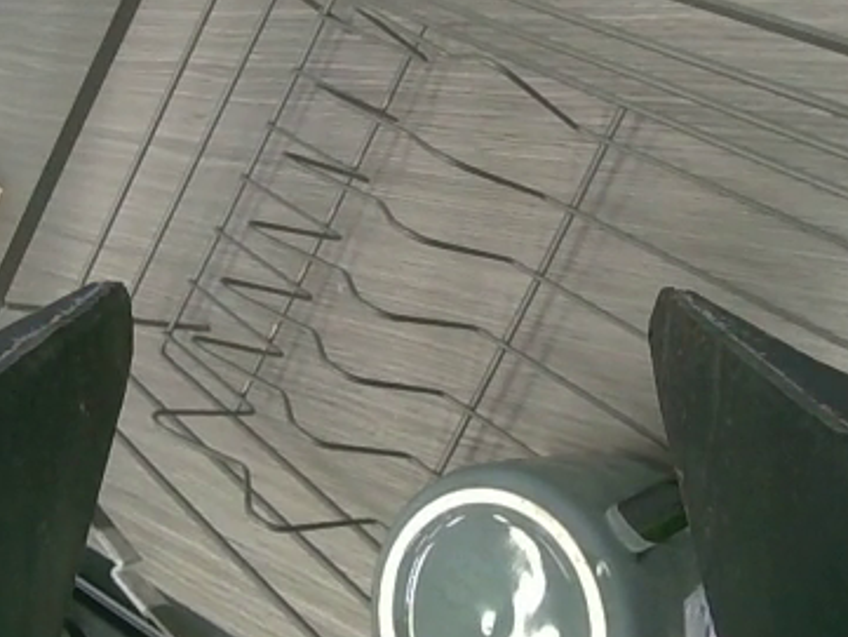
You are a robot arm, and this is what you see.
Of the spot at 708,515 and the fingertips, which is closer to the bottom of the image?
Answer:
the spot at 708,515
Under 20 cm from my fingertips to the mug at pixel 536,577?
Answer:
yes
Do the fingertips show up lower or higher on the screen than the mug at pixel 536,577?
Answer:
higher
